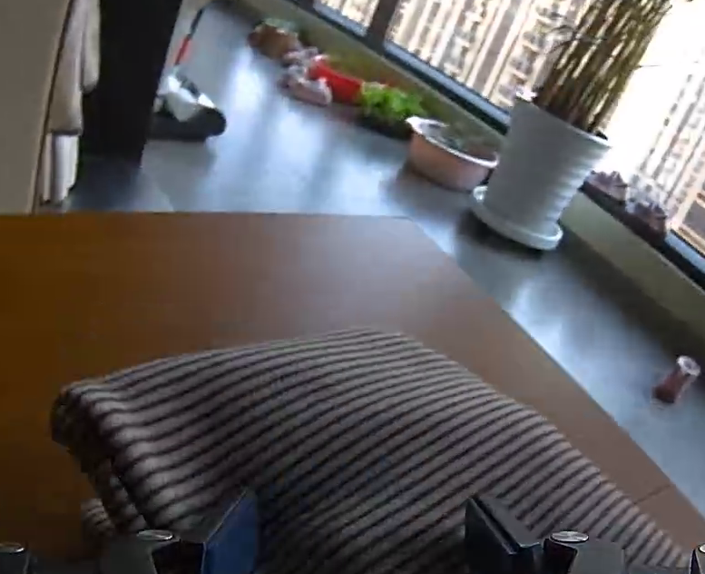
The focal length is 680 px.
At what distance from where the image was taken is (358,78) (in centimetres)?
285.6

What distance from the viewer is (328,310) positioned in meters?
0.358

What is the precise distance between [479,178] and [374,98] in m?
0.591

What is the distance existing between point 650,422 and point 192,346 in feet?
4.730

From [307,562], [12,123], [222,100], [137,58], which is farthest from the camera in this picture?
[222,100]

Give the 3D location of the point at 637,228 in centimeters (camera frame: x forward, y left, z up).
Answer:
(204.1, -90.6, 19.9)

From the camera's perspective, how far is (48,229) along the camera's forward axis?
0.330 metres

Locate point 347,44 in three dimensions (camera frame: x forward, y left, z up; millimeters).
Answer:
(3092, 23, 1148)

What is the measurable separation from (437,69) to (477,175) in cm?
77.9

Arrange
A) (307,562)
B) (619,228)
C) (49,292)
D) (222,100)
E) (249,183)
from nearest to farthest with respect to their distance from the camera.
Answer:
(307,562) < (49,292) < (249,183) < (619,228) < (222,100)

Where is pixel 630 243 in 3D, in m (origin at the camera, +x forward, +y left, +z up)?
(2.049, -0.883, 0.149)

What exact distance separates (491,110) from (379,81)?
23.33 inches

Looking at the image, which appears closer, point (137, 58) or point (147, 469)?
point (147, 469)

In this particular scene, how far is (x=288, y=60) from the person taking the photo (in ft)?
9.646

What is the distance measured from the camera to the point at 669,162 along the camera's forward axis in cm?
199.4

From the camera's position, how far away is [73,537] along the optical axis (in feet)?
0.632

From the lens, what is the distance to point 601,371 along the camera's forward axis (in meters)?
1.591

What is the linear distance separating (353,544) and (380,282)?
0.272 meters

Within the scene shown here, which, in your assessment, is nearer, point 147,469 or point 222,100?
point 147,469

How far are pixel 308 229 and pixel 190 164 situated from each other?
139.5 cm

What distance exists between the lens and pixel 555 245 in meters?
2.080

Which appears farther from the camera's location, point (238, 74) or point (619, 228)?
point (238, 74)

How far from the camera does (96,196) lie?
4.620 ft
